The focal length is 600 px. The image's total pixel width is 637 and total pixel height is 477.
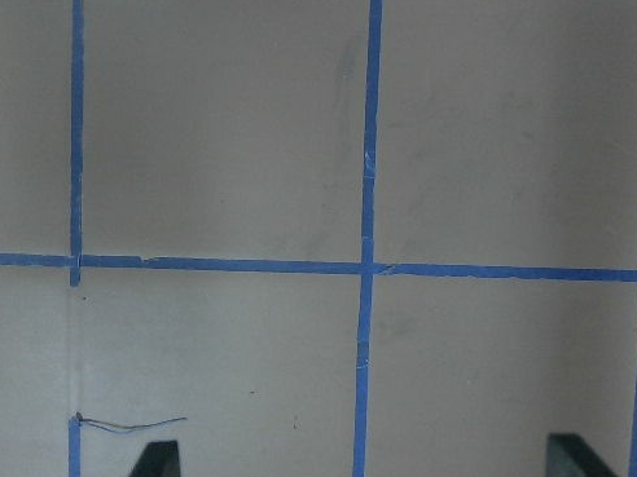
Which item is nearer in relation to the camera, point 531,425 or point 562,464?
point 562,464

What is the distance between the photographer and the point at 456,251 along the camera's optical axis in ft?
1.656

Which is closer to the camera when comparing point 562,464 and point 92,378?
point 562,464

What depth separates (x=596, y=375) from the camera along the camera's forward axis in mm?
513

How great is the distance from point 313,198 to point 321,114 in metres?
0.069

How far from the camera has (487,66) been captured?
1.611 feet

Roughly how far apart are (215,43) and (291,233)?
0.168 m

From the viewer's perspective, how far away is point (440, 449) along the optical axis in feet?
1.705

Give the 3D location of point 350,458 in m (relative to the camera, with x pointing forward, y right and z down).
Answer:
(0.521, 0.027, 0.190)

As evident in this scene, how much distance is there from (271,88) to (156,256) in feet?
0.559

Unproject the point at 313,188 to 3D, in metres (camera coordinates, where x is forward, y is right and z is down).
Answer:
(0.501, -0.004, -0.042)

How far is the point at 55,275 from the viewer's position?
0.508m

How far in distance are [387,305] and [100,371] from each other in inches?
9.91

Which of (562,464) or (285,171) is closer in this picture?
(562,464)

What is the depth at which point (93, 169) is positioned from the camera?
500mm

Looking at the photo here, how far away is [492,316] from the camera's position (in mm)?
509

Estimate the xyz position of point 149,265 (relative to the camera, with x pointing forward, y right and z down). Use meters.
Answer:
(0.507, -0.142, 0.023)

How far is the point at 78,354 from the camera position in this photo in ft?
1.686

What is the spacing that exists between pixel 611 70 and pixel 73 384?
52.1 cm

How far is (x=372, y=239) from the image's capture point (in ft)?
1.655

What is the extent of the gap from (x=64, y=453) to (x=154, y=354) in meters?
0.119
